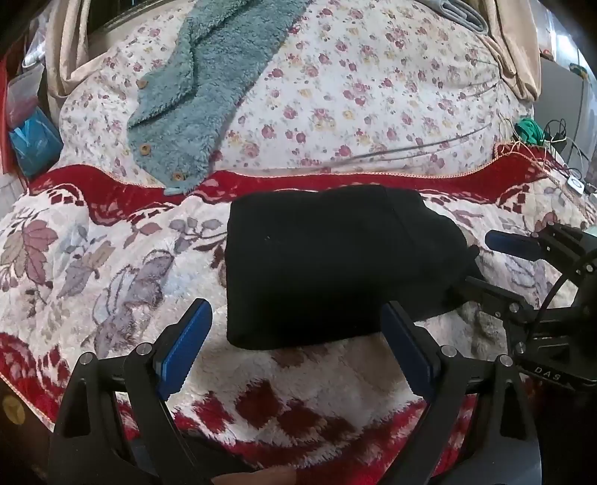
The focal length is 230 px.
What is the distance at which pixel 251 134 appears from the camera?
16.47 inches

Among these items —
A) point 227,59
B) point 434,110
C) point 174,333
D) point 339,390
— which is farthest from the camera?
point 434,110

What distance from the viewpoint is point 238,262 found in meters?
0.162

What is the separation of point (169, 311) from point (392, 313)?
0.182m

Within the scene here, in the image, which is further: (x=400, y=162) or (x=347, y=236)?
(x=400, y=162)

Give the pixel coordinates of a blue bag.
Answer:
(32, 142)

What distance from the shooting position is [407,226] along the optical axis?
191 millimetres

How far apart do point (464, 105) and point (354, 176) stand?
0.430 meters

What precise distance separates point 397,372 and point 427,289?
69mm

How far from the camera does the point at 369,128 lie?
0.419 m

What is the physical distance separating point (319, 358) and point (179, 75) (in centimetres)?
55.1

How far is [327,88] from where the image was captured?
40.8 centimetres

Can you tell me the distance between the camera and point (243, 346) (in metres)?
0.156

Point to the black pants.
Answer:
[321,261]

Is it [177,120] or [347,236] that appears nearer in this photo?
[347,236]

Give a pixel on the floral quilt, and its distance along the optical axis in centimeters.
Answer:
[373,93], 41.3 centimeters

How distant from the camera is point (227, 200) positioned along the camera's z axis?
0.349 meters

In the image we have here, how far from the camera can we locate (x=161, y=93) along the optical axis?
36.2 cm

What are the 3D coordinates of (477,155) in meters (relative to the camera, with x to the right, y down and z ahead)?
(0.477, -0.232, 0.427)

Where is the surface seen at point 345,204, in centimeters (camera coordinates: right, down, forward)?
(4.5, -3.6, 20.3)
